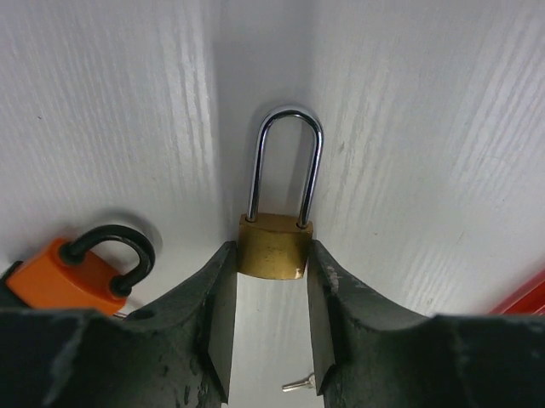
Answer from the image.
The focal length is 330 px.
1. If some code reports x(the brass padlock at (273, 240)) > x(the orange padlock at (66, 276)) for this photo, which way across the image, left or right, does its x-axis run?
right
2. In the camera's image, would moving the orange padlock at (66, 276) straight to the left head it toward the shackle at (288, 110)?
no
